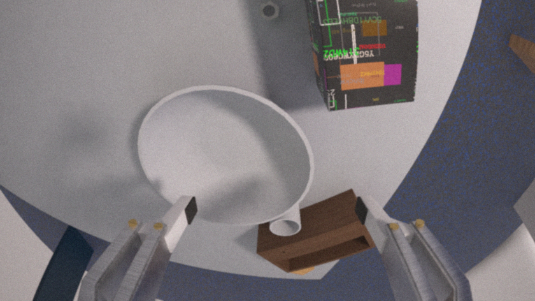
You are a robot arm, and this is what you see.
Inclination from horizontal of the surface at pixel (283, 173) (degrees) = 47
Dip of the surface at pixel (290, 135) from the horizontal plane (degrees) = 54
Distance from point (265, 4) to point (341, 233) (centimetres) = 22.3
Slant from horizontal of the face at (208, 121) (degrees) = 3
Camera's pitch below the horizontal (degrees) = 53
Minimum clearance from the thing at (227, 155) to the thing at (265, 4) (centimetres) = 5.2
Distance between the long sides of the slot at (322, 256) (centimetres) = 3.8
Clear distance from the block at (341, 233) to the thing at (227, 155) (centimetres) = 5.1
